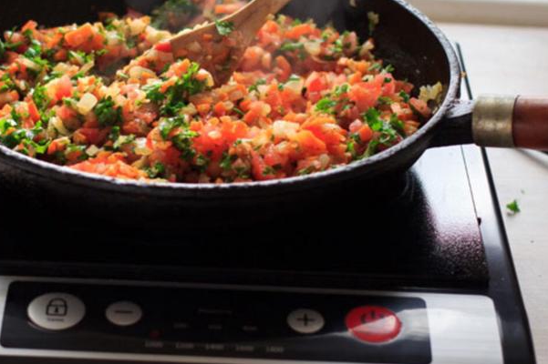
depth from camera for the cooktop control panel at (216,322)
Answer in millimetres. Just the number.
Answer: 700
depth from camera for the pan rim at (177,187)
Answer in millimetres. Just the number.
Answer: 669
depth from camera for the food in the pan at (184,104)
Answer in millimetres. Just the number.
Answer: 812
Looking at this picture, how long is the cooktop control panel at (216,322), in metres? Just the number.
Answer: 0.199
